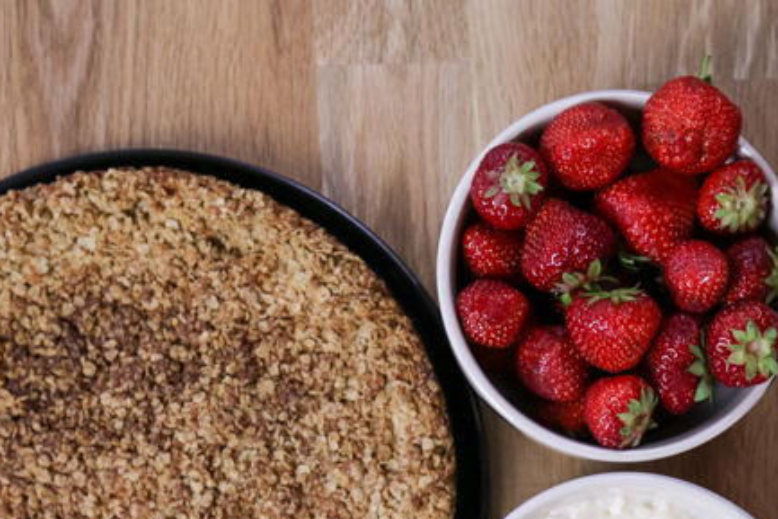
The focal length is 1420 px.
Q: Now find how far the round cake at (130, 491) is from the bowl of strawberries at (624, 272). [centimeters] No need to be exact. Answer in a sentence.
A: The estimated distance from the round cake at (130, 491) to the bowl of strawberries at (624, 272) is 21 cm.
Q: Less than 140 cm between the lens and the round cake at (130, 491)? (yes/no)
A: yes
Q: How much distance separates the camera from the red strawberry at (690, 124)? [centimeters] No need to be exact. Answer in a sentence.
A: Relative to the camera, the red strawberry at (690, 124) sits at a depth of 50 cm.
